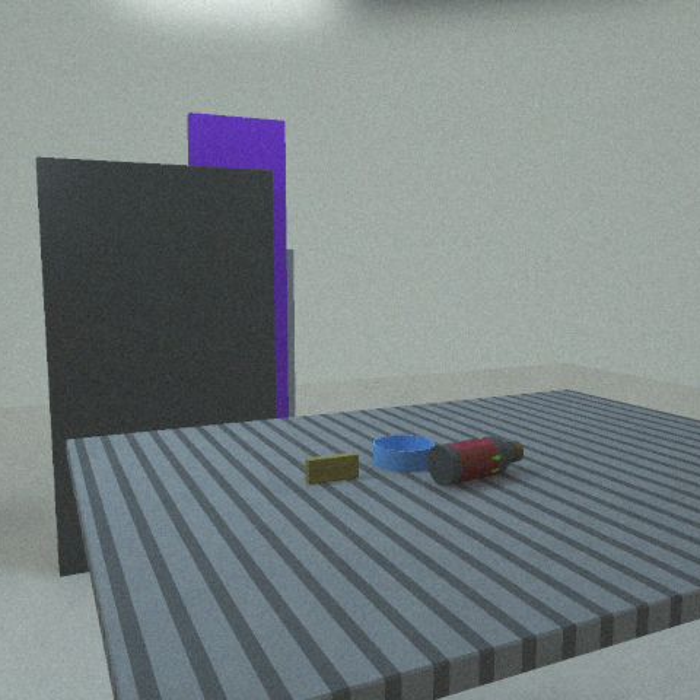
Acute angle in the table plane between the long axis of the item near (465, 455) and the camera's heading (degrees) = 58
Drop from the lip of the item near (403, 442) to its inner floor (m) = 0.028
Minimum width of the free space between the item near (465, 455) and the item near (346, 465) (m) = 0.095
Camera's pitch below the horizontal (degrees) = 7
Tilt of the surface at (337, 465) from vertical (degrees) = 1
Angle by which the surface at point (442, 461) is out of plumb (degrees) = 1
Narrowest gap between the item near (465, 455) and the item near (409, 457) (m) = 0.035
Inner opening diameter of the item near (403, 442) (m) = 0.088
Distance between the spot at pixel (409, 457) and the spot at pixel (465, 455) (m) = 0.096
